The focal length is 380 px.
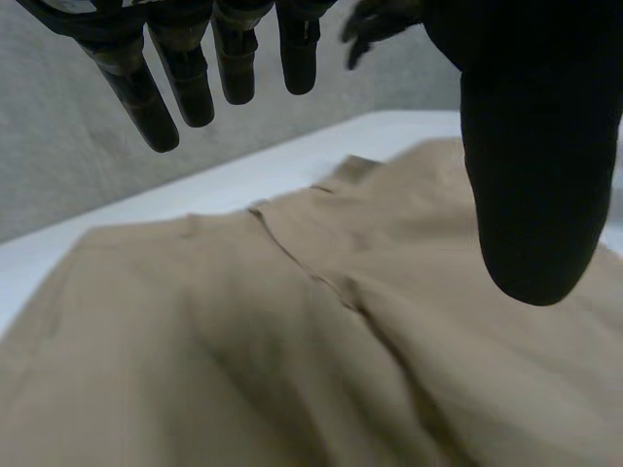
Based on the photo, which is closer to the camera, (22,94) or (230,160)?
(22,94)

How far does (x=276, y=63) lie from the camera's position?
0.782 metres

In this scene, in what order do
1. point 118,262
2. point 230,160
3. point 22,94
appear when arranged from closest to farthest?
point 118,262 < point 22,94 < point 230,160

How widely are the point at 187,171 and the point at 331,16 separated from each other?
0.463 meters

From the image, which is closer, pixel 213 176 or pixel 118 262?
pixel 118 262

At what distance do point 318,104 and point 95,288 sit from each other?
2.109 feet

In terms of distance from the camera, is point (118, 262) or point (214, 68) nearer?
point (118, 262)

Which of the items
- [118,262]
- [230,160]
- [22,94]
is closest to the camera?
[118,262]

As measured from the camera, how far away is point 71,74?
23.28 inches

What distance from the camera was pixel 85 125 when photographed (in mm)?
619

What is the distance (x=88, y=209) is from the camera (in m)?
0.653

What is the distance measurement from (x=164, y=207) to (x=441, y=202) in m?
0.403

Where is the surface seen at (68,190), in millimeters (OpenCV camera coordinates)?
(-405, -77, 629)

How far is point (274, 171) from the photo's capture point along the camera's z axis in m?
0.633

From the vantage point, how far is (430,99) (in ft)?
3.539

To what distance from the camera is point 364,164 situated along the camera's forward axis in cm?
53.7

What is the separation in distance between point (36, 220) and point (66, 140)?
139 millimetres

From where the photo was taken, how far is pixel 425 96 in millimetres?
1065

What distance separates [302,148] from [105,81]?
1.161ft

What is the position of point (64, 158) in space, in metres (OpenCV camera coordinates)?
(-0.402, -0.128, 0.614)

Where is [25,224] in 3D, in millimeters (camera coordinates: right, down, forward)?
(-459, -20, 606)

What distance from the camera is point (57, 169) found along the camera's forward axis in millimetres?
613

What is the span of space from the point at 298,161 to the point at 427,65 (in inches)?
23.75
